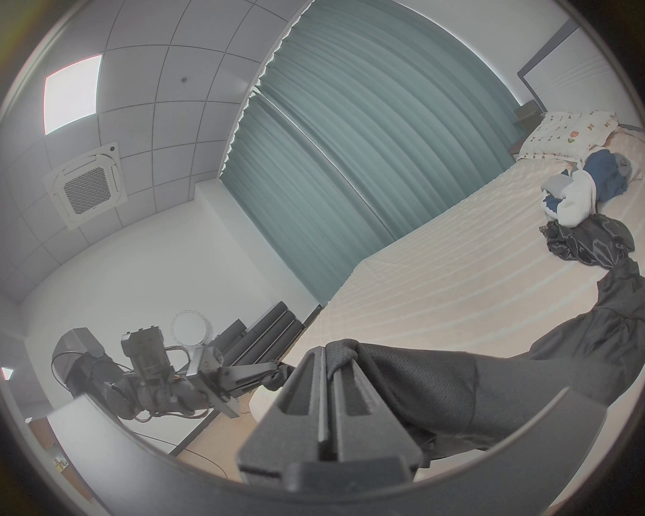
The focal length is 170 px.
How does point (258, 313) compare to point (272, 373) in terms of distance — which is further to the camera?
point (258, 313)

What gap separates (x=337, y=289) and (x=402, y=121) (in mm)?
2132

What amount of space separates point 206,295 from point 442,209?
299.1 cm

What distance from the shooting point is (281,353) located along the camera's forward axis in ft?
6.94

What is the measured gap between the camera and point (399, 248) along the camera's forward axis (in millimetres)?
1165

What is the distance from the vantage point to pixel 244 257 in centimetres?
246.2

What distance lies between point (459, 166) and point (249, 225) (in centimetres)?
280.2

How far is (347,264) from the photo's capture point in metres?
2.18

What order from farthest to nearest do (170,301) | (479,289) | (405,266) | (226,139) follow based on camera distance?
(226,139) > (170,301) > (405,266) > (479,289)

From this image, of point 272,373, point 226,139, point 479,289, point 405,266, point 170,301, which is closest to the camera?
point 272,373

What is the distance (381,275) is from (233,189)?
2.74 m

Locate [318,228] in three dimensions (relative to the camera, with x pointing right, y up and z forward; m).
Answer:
(-0.041, 0.359, 2.144)

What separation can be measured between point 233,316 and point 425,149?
294.7 centimetres

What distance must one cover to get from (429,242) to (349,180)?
1100mm

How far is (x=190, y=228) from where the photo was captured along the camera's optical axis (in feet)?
7.83

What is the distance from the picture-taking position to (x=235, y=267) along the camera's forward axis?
2.58 m

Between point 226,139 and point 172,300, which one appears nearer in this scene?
point 172,300

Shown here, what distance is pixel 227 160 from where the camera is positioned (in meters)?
2.38

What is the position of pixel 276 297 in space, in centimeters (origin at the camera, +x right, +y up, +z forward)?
(-68.2, -58.1, 250.4)

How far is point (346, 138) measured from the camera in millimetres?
1458

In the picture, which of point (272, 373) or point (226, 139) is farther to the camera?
point (226, 139)

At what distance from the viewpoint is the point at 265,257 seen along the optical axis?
262.1cm

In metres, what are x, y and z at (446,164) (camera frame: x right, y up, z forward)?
(1.029, 0.772, 1.147)
